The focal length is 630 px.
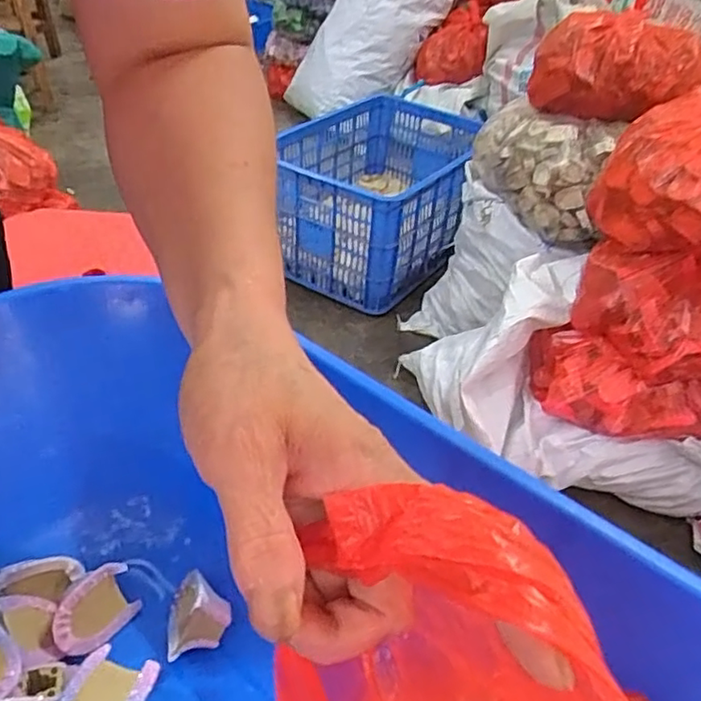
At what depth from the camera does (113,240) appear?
76.5cm

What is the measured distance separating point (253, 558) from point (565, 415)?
992 mm

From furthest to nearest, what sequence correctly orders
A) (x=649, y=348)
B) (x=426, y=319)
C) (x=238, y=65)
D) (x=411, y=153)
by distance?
(x=411, y=153) > (x=426, y=319) > (x=649, y=348) > (x=238, y=65)

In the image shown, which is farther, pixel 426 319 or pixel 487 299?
pixel 426 319

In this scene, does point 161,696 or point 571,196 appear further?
point 571,196

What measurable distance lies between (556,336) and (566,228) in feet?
0.76

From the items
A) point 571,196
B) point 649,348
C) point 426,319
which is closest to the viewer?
point 649,348

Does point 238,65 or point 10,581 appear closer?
point 238,65

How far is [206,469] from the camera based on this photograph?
0.18 metres

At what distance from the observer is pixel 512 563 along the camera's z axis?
15.8 cm

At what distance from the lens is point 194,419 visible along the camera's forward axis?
0.617ft

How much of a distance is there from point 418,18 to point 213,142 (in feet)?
7.37

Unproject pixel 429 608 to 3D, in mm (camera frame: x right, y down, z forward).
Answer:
(28, 90, 219)

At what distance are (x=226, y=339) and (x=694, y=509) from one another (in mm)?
1099

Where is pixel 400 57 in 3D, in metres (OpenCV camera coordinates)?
(0.177, -1.042, 2.253)

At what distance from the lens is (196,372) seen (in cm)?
19.9

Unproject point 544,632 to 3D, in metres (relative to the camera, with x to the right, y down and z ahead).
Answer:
(0.046, 0.066, 0.147)

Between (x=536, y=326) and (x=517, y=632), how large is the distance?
1.00m

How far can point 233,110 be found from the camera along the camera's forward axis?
0.954 ft

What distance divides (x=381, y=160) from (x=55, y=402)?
166.7 centimetres

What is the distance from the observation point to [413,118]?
196.4cm

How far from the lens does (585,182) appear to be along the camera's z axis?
1115mm

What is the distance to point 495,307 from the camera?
1283 millimetres
